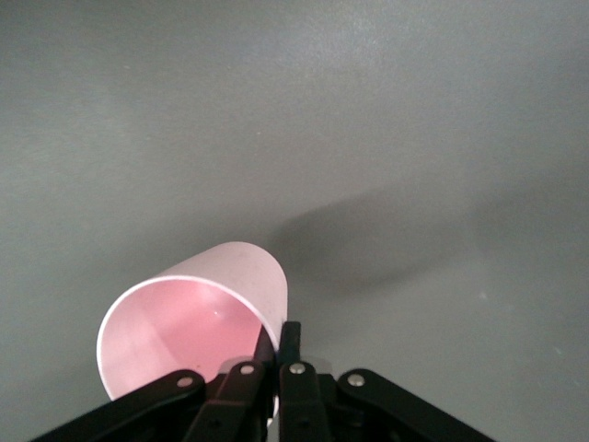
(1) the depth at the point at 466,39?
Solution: Looks like 0.230 m.
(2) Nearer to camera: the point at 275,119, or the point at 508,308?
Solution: Going with the point at 275,119.
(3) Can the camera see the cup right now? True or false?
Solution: true
